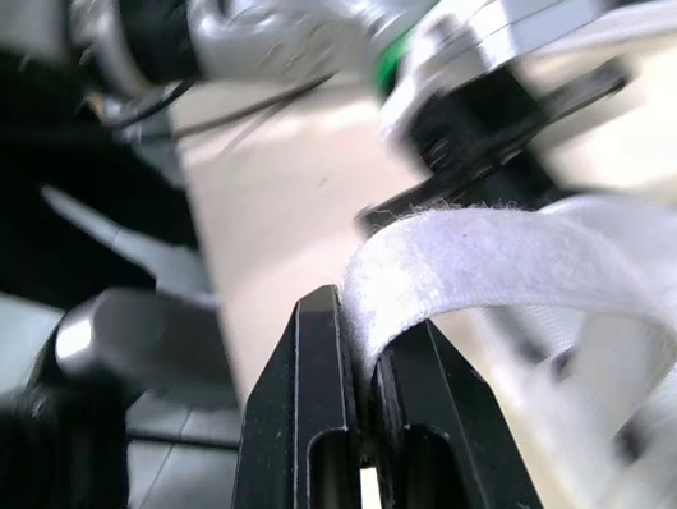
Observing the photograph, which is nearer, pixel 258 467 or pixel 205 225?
pixel 258 467

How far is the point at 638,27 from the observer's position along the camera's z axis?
0.909ft

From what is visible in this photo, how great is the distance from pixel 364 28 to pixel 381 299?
18.7 cm

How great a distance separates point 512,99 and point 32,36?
222 mm

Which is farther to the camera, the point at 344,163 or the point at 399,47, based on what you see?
the point at 344,163

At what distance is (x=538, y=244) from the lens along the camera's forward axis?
0.071m

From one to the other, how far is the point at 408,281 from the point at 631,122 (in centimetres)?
24.7

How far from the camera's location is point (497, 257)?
0.069 metres

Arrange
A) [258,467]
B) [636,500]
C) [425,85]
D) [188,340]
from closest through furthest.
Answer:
[258,467]
[636,500]
[425,85]
[188,340]

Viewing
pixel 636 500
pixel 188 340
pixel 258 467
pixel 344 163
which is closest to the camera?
pixel 258 467

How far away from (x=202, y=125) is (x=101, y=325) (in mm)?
180

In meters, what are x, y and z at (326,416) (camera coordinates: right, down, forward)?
(-0.002, 0.020, 0.062)

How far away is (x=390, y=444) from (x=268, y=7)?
0.707ft

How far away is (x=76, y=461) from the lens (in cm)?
32.8

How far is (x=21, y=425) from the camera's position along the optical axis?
1.036 feet

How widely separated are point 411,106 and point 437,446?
0.170m

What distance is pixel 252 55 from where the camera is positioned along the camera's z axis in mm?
243

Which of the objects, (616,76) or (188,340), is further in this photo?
(188,340)

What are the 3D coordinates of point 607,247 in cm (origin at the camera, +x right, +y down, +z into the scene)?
(4.0, -0.1, 7.6)

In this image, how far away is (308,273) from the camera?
0.259 metres

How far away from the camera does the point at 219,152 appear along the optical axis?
1.050ft

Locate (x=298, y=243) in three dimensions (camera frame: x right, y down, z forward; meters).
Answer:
(-0.022, -0.006, 0.269)

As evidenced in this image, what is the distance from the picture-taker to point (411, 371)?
0.219 ft
